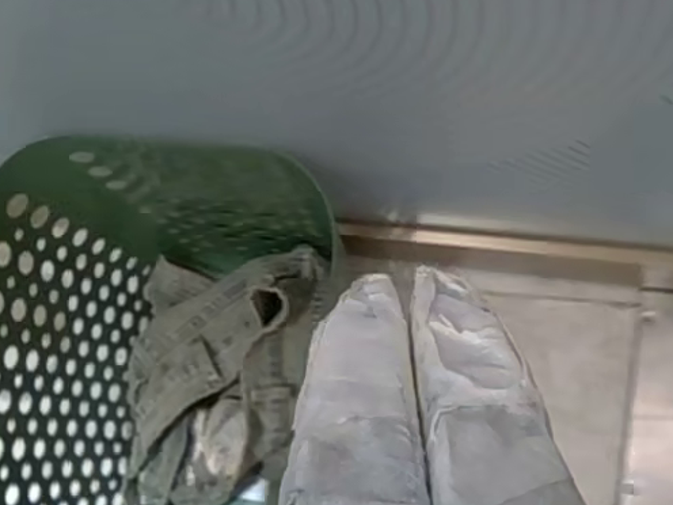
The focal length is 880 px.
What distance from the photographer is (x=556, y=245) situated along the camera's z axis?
2.624ft

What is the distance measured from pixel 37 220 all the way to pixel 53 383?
14.7 centimetres

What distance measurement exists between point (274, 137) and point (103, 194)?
231 millimetres

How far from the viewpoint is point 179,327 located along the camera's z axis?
858 mm

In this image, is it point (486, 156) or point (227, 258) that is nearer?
point (486, 156)

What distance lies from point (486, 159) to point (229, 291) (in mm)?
337

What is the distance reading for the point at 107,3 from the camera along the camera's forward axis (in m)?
0.431

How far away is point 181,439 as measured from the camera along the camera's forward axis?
34.12 inches

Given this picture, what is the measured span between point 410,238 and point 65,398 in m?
0.352

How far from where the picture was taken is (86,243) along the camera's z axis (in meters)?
0.807

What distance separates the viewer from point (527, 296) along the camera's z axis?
88.0 cm

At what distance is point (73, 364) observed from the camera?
800 millimetres

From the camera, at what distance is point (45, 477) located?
764 mm

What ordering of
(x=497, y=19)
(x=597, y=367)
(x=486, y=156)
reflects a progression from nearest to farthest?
(x=497, y=19)
(x=486, y=156)
(x=597, y=367)

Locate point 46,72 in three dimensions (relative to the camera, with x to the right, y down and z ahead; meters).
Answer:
(-0.177, -0.108, 0.544)

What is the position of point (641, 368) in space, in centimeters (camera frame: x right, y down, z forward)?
(29.0, 11.1, 82.7)

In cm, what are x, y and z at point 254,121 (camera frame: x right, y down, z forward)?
(-5.4, -8.5, 58.7)

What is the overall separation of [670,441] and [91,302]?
562mm

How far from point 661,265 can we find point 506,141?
0.983 ft

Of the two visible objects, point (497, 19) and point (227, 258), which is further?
point (227, 258)

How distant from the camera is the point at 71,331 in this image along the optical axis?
0.793 m

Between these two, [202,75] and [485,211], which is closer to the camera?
[202,75]

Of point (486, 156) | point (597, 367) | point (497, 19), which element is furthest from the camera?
point (597, 367)
